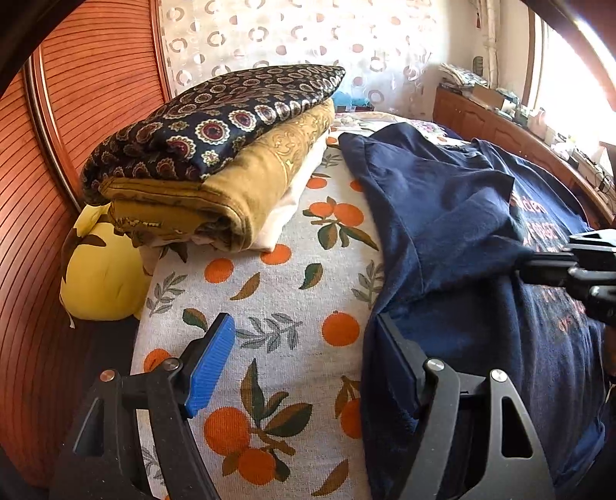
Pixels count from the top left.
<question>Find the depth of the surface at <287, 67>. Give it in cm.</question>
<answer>18.7 centimetres.</answer>
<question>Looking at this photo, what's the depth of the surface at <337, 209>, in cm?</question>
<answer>18.4 centimetres.</answer>
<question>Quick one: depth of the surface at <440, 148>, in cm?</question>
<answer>25.1 centimetres.</answer>
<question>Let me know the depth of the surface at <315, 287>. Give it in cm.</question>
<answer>13.8 centimetres.</answer>
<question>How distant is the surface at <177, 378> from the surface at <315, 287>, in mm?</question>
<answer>91 millimetres.</answer>
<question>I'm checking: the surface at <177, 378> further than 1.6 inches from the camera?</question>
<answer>Yes.</answer>
